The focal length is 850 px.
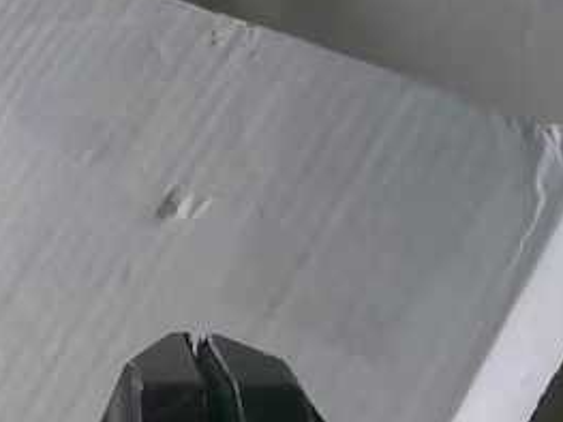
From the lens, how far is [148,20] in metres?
0.17

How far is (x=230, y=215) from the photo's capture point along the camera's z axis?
0.489ft

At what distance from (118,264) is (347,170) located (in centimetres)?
4.3

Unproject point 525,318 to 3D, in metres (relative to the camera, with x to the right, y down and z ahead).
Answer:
(0.036, 0.016, 0.133)

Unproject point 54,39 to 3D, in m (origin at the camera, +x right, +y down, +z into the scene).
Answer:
(-0.046, -0.035, 0.172)

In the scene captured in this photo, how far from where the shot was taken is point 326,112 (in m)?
0.16

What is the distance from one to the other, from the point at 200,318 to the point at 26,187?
44 mm

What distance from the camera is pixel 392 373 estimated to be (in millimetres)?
135

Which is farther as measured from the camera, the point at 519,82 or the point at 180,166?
the point at 519,82

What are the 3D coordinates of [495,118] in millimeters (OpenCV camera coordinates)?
(35, -15, 152)

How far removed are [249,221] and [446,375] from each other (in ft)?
0.14

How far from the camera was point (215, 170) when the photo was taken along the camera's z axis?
153 millimetres

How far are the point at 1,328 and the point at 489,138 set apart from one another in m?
0.09

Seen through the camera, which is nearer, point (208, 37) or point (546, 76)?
point (208, 37)

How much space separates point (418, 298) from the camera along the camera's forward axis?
14.0 centimetres

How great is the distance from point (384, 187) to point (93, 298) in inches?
2.09

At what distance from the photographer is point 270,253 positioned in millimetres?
145

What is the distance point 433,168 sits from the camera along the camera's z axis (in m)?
0.15

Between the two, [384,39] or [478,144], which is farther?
[384,39]

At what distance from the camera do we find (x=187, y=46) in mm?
166

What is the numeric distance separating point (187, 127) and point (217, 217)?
0.77 inches
